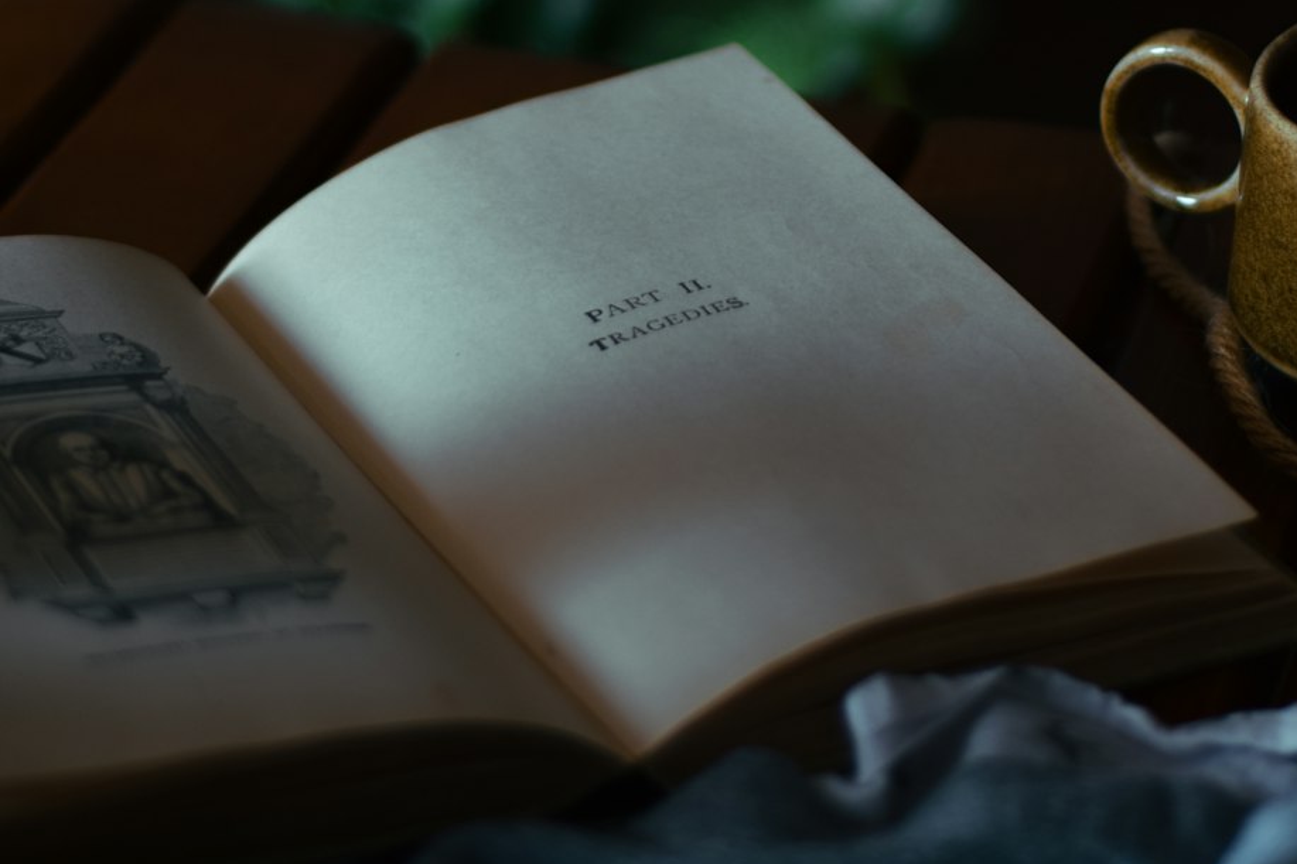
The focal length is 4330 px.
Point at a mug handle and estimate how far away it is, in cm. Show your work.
Position in the image: (1143, 144)
Opposite edges: (1161, 205), (1190, 27)
Apparent size = √((1190 - 1161)² + (205 - 27)²) = 180 px
True size ≈ 3.7 cm
Depth = focal length × true size / apparent size = 4330 × 3.7 / 180 = 89.0 cm
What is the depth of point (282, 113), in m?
0.982
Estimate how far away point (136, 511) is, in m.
0.794
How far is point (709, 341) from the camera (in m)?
0.846
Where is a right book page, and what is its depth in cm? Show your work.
Position in the image: (699, 381)
Opposite edges: (241, 260), (1239, 518)
Apparent size = √((1239 - 241)² + (518 - 260)²) = 1031 px
True size ≈ 19.9 cm
Depth = focal length × true size / apparent size = 4330 × 19.9 / 1031 = 83.6 cm
